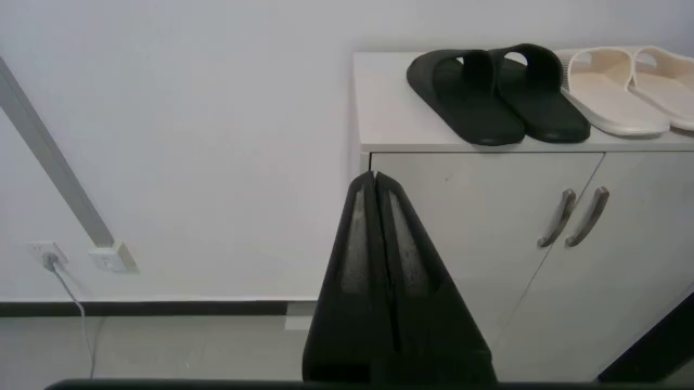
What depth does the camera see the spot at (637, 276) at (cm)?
about 52.9 cm
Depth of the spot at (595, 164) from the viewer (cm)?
about 38.5 cm
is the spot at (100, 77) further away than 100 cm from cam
no
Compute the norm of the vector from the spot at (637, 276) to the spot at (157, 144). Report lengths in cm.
about 84.3 cm
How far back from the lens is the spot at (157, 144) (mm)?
about 677 mm
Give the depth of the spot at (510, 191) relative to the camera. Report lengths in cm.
about 40.2 cm
